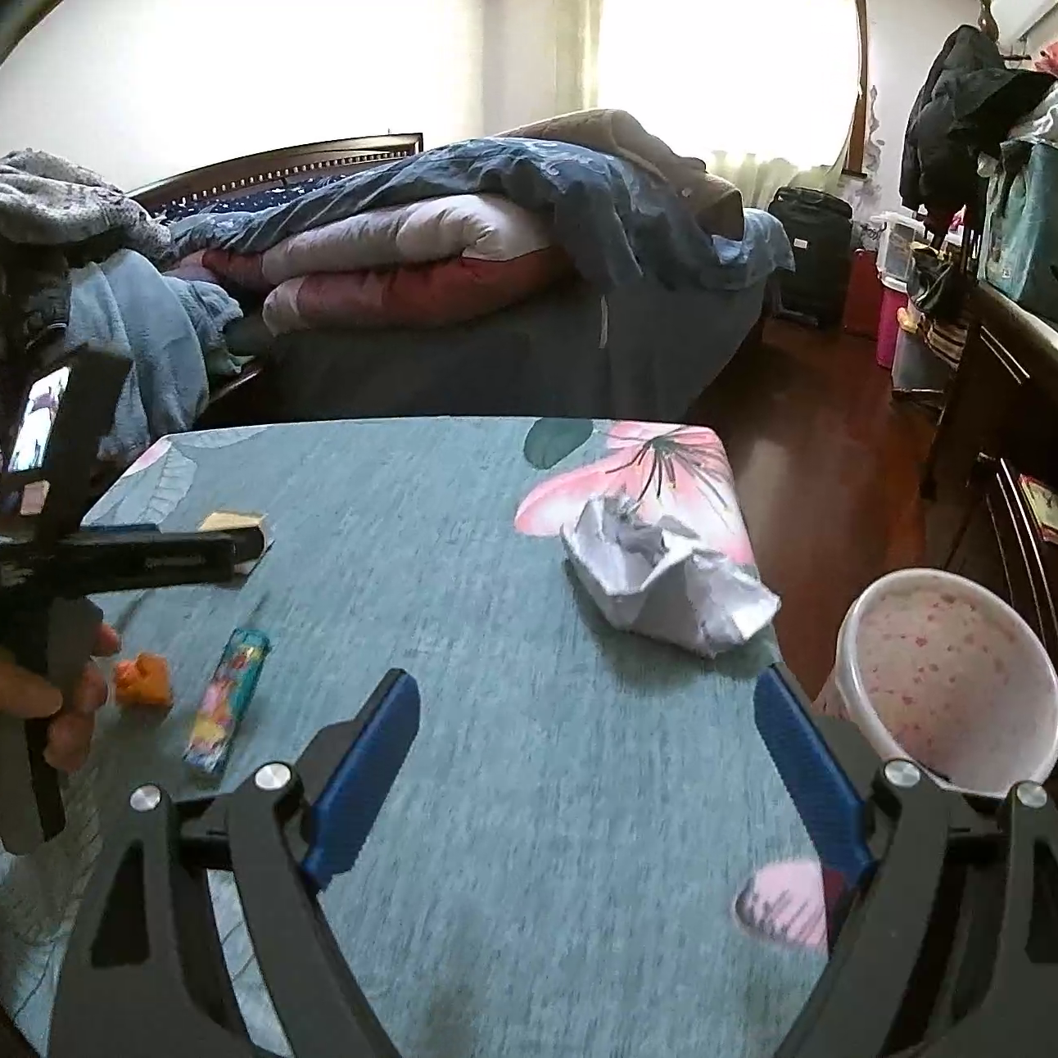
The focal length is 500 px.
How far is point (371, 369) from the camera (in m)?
0.639
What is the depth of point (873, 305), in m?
2.072
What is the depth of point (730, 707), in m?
0.193
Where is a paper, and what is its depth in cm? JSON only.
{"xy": [653, 579], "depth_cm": 19.8}
